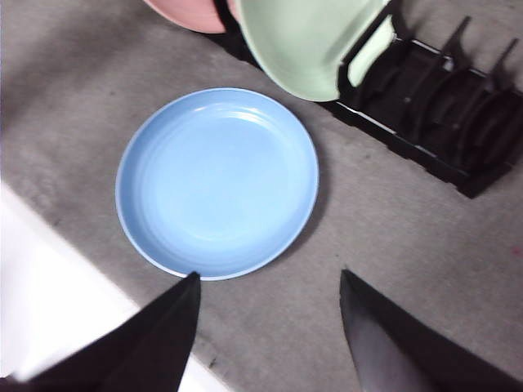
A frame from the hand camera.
### Ignoring left-right and up-down, how far ahead of the fingers along the gripper's pointing direction is the blue plate located at <216, 179>? Reply in plain English.
257 millimeters or so.

### Left/right offset of the blue plate located at <216, 179> with respect to the end effector? Reply in plain English.
It's 53 millimeters left.

### alignment move for the green plate located at <300, 40>? Reply in plain English.
Adjust 31 millimeters right and 82 millimeters up.

### How far away does the green plate located at <300, 40> sit from the point where this was shot? Reply in plain English.
The depth is 357 millimeters.

